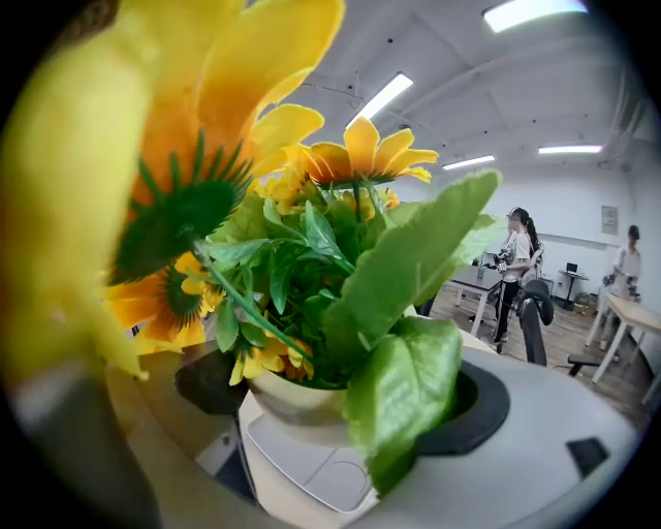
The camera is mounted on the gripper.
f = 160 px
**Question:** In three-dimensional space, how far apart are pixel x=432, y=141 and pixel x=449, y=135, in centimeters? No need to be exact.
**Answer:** 46 centimeters

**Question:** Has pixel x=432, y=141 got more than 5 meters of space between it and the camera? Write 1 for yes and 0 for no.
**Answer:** 0

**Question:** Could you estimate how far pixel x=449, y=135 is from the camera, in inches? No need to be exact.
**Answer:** 96 inches

